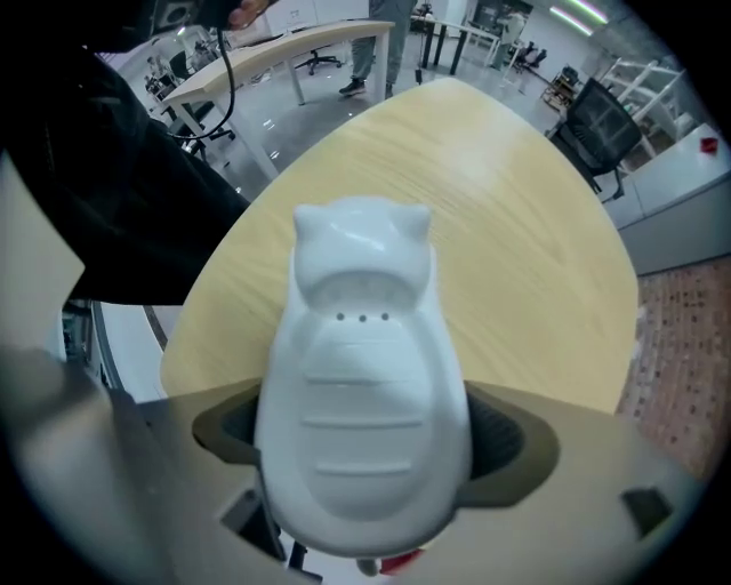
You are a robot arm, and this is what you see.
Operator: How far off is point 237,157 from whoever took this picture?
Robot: around 95.7 cm
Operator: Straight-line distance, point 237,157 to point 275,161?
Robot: around 40.0 cm
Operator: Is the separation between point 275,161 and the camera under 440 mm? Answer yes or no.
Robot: no
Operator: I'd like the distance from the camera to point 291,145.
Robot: around 99.3 cm
